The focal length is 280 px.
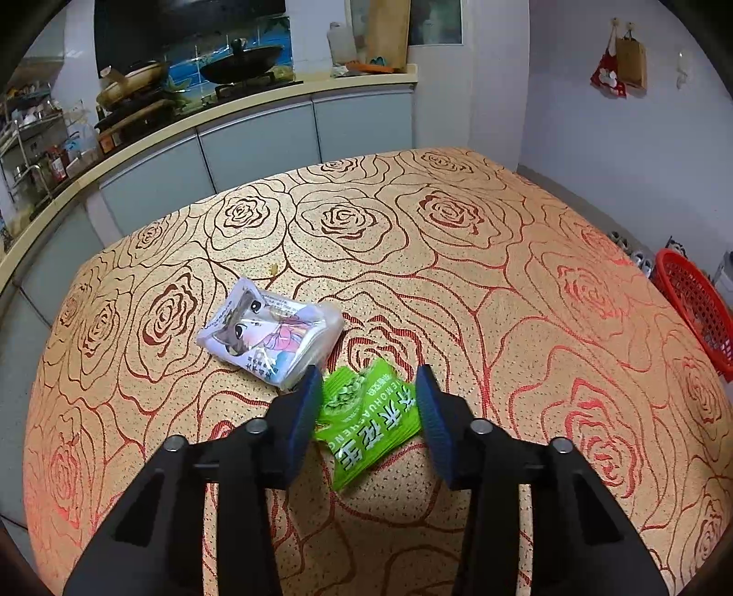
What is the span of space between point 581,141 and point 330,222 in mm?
2143

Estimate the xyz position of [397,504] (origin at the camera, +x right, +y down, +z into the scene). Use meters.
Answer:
(0.013, 0.085, 0.098)

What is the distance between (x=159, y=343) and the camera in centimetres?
16.2

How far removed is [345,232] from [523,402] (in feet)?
0.60

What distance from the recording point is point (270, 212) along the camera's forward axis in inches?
10.57

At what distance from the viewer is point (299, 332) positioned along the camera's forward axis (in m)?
0.13

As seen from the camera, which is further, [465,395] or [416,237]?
[416,237]

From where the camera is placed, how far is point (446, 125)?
778 millimetres

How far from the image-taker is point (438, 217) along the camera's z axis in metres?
0.24

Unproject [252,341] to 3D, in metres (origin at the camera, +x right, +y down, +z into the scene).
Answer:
(-0.052, 0.017, 0.122)

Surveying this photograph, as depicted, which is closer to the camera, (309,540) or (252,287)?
(309,540)

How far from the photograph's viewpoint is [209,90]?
85.6cm

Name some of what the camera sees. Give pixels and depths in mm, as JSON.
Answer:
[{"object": "green snack packet", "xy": [366, 422], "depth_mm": 104}, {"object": "pale cartoon packet", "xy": [270, 335], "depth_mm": 125}]

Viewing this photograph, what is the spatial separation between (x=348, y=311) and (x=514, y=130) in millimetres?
1026

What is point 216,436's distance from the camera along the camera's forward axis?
4.74 inches

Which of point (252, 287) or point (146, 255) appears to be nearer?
point (252, 287)

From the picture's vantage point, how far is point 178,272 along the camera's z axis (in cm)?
21.6

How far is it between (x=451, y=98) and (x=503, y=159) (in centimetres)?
31.2
